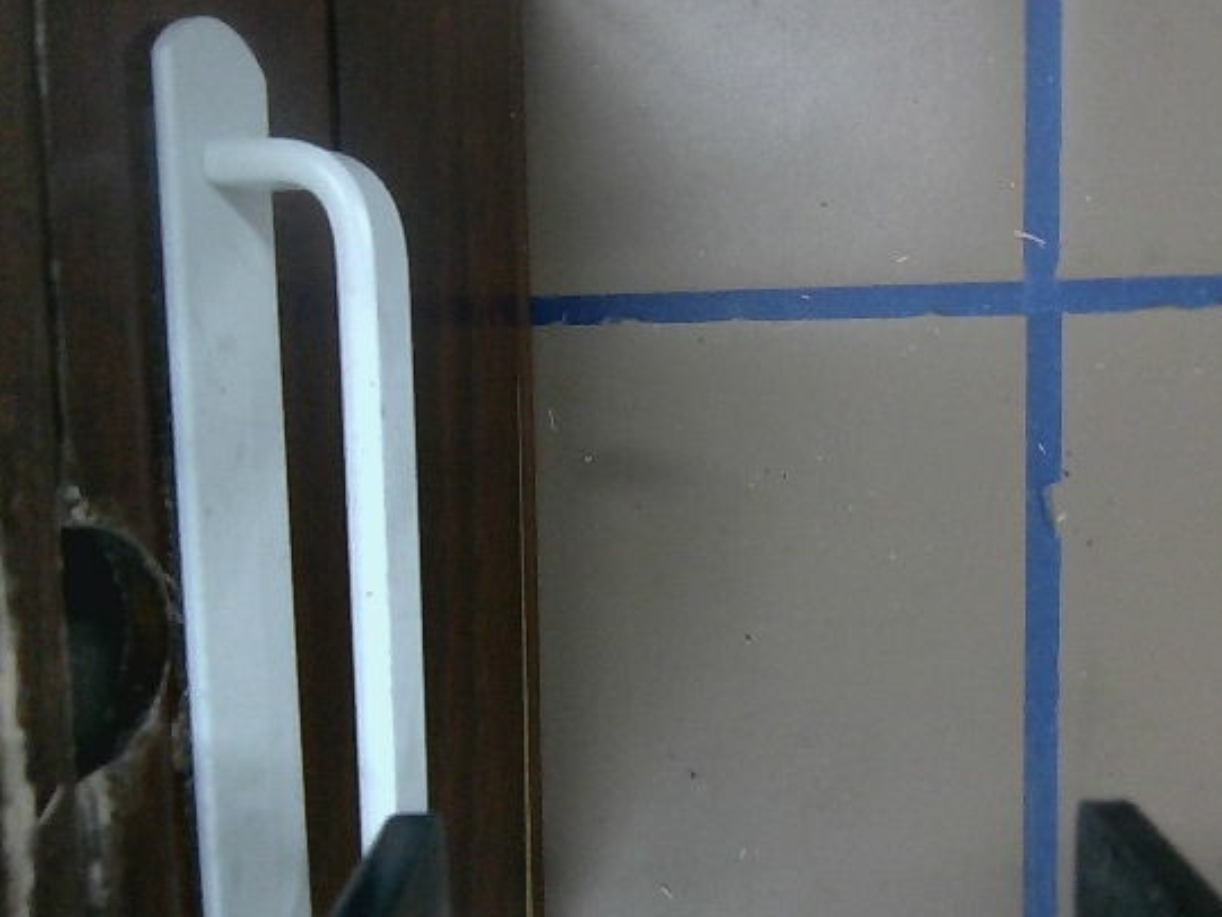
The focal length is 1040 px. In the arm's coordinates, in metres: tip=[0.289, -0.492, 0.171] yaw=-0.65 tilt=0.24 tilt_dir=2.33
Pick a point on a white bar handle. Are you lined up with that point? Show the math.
White bar handle: pixel (222, 163)
Where the gripper would land: (844, 603)
Error right in the image ≈ -0.090 m
Error up in the image ≈ 0.107 m
Image right, in the arm's axes = (cos(yaw), sin(yaw)) = (cos(-0.65), sin(-0.65)) = (0.796, -0.605)
Image up, in the arm's axes = (-sin(yaw), cos(yaw)) = (0.605, 0.796)
Move = error right × image right + error up × image up = -0.090 × (0.796, -0.605) + 0.107 × (0.605, 0.796) = (-0.007, 0.140) m
Goal = tip + move = (0.289, -0.492) + (-0.007, 0.140) = (0.282, -0.352) m
Length of the move = √((-0.007)² + 0.140²) = 0.140 m
Lined up (within 0.02 m)? 0.140 ≥ 0.02, so no
